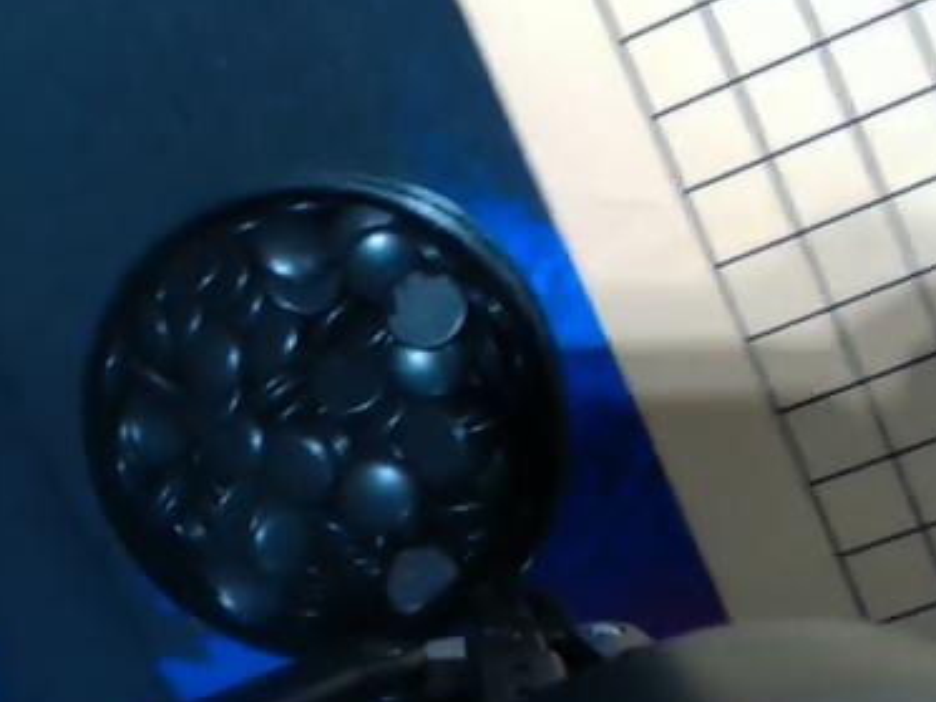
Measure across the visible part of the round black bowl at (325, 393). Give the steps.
Actual span ≈ 12.7 cm
Edge pixels: (86, 444), (560, 385)
Apparent span = √((560 − 86)² + (444 − 385)²) = 478 px
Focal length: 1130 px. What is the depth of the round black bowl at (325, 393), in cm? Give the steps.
Depth = focal length × actual span ÷ apparent span = 1130 × 12.7 ÷ 478 = 30.0 cm
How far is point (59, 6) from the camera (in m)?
0.339
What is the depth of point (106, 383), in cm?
30.9
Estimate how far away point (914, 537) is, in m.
0.323
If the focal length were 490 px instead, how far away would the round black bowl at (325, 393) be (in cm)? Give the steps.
Depth = focal length × actual span ÷ apparent span = 490 × 12.7 ÷ 478 = 13.0 cm
